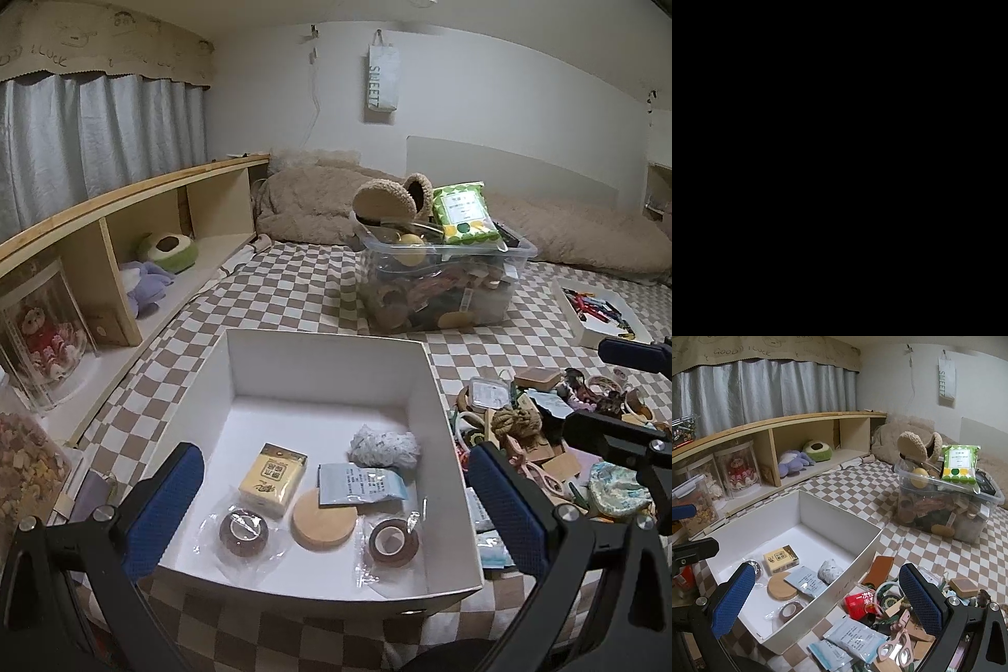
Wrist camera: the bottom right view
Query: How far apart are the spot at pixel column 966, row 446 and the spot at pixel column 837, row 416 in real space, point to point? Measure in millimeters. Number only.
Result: 616
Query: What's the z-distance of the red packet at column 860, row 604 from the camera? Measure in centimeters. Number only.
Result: 29.2
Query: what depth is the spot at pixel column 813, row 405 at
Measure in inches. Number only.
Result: 39.3
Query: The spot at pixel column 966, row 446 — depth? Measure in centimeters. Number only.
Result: 40.2
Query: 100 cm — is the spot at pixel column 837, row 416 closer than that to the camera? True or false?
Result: True
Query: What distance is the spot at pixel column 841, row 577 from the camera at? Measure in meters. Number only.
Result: 0.251
